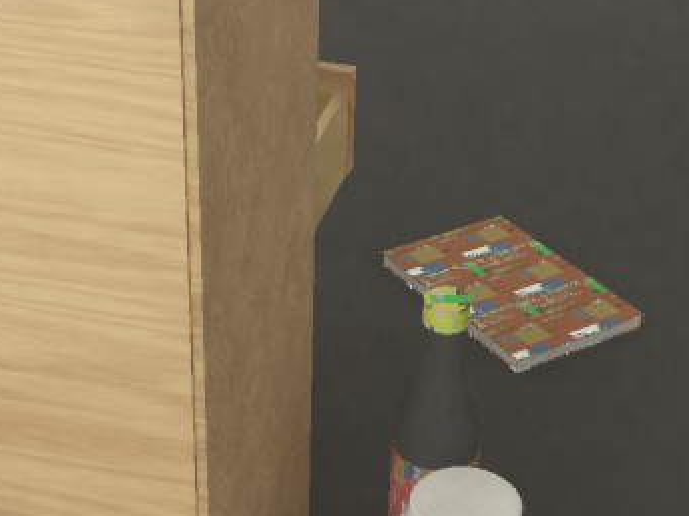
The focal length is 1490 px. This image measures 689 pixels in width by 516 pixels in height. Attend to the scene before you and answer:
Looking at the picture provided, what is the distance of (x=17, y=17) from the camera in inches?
27.15

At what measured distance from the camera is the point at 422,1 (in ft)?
6.649

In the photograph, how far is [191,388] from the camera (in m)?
0.773

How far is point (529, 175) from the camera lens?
1.598 m

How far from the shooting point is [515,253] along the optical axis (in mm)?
1428
